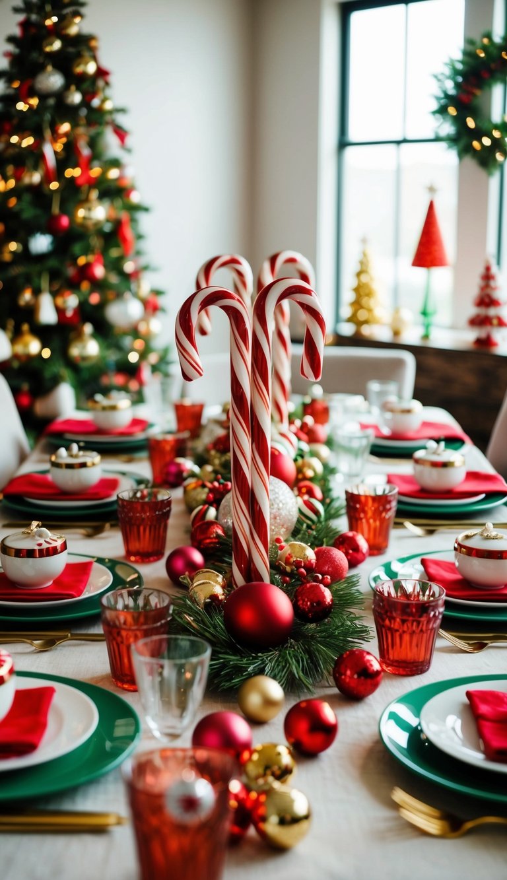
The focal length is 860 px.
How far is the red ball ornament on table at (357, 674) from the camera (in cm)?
88.0
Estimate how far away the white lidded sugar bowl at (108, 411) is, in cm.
213.9
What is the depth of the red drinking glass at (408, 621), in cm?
93.7
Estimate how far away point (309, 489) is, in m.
1.521
